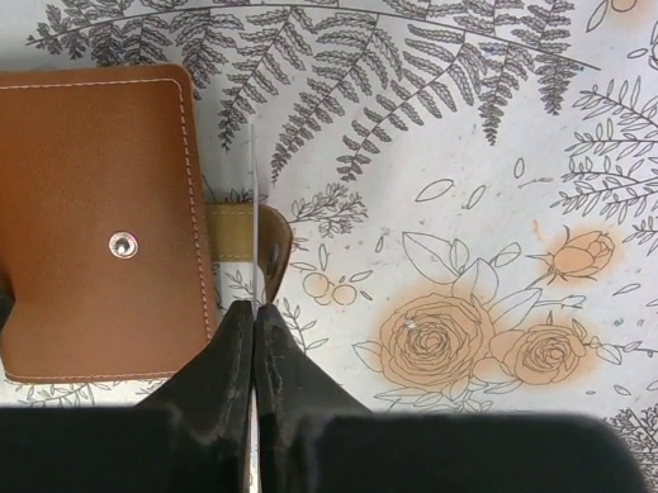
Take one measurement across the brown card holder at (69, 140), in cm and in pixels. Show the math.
Physical size ≈ 10.3 cm
Edges: (68, 71), (152, 377)
Size in pixels = sqrt((152 - 68)^2 + (377 - 71)^2) = 317 px
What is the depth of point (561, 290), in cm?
18.6
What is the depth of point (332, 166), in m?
0.171
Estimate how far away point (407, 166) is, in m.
0.170
